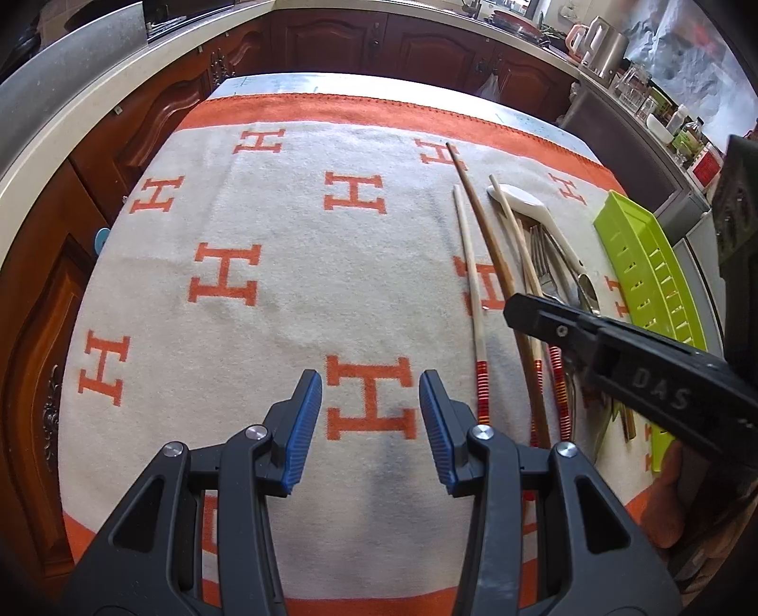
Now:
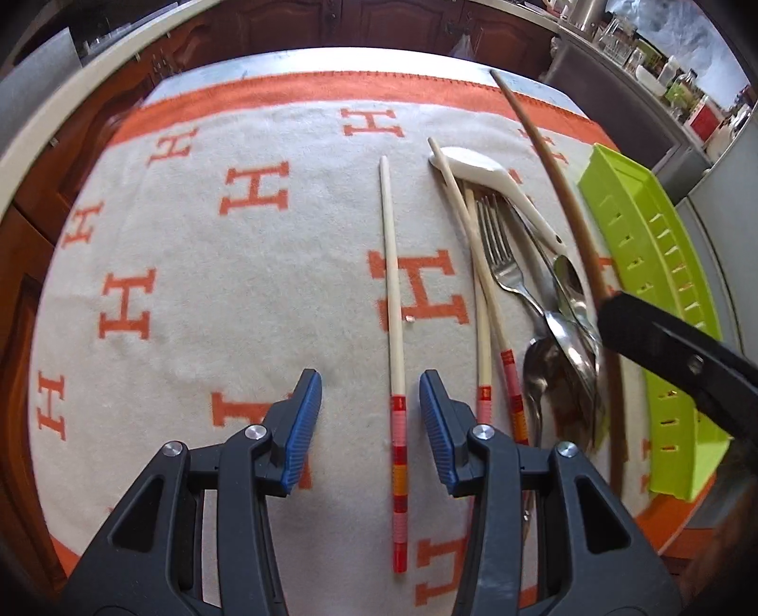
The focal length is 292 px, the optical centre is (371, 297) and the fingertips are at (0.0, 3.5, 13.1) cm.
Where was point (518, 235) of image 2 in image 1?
[552, 257]
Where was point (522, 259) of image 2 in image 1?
[556, 275]
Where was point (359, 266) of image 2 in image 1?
[448, 266]
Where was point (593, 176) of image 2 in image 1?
[607, 216]
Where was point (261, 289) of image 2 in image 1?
[372, 274]
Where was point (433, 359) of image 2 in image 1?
[502, 340]
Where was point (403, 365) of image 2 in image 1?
[485, 340]
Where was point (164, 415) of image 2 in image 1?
[273, 377]
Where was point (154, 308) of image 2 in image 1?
[262, 279]
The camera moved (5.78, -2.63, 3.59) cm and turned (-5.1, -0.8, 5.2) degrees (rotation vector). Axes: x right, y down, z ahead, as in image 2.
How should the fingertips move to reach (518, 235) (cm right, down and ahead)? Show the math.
Match in image 1: (552, 257)
Lens distortion: too large to triangulate
Depth by eye ≈ 17.2 cm
Right of the camera ≈ 9.7 cm
Down from the camera ≈ -4.1 cm
From the fingertips = (right, down, depth) - fingertips = (9.7, -4.1, 17.2) - (0.0, 3.5, 13.1) = (9.7, -7.6, 4.1) cm
Between the fingers? no
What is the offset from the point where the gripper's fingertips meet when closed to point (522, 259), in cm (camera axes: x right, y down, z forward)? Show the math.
Match in image 1: (556, 275)
Lens distortion: too large to triangulate
Depth by eye ≈ 16.5 cm
Right of the camera ≈ 9.5 cm
Down from the camera ≈ -2.4 cm
From the fingertips = (right, down, depth) - fingertips = (9.5, -2.4, 16.5) - (0.0, 3.5, 13.1) = (9.5, -5.9, 3.4) cm
Between the fingers? no
